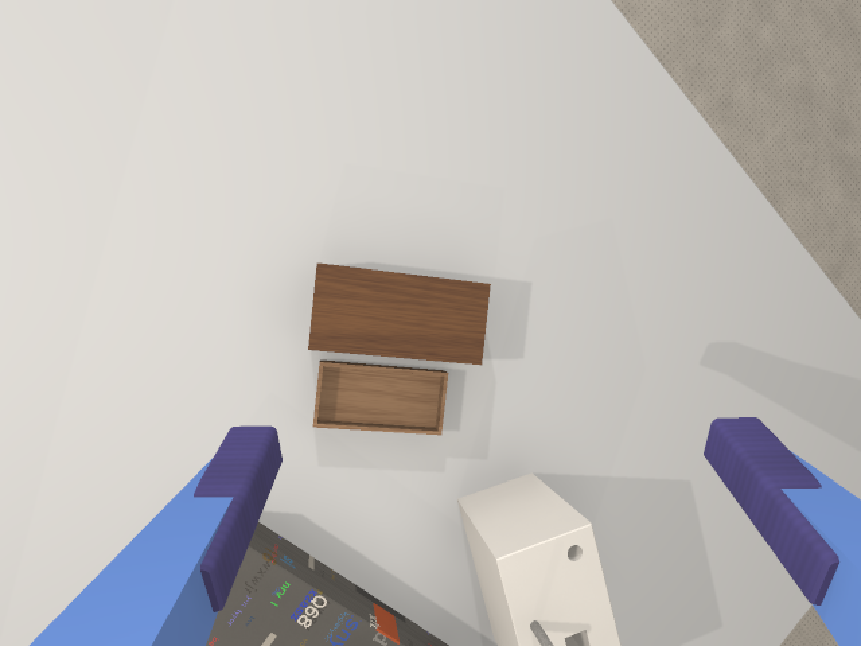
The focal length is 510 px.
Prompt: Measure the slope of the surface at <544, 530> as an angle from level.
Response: 90 degrees

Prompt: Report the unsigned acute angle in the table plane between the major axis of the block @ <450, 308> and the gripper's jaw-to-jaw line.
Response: 8 degrees

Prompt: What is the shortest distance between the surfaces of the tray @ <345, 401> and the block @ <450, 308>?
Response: 0.7 centimetres

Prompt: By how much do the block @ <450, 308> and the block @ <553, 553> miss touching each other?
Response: 7.1 centimetres

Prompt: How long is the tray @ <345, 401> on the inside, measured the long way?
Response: 6.1 centimetres

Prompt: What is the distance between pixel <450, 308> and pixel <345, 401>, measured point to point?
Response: 7.2 centimetres

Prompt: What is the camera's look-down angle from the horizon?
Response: 79 degrees

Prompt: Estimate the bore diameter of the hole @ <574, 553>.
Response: 0.7 centimetres

